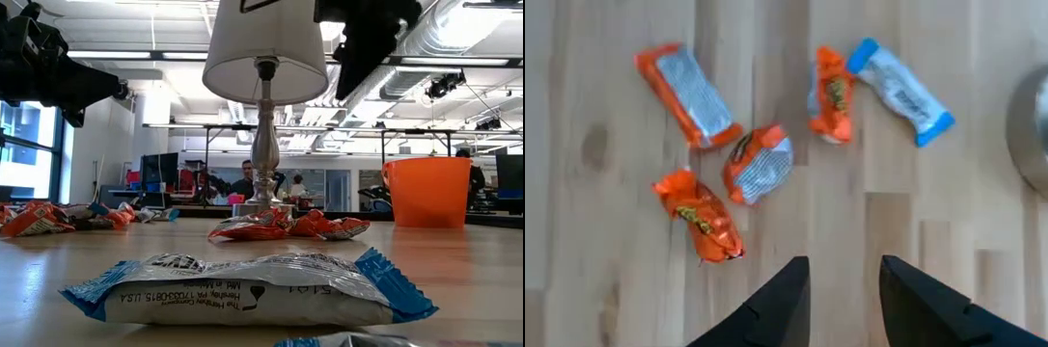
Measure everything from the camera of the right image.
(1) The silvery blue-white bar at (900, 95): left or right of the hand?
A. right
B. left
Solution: A.
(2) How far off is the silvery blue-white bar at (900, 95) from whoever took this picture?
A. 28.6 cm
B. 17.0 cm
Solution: A.
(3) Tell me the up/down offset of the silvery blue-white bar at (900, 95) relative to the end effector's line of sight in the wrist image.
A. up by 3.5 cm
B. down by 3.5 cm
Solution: A.
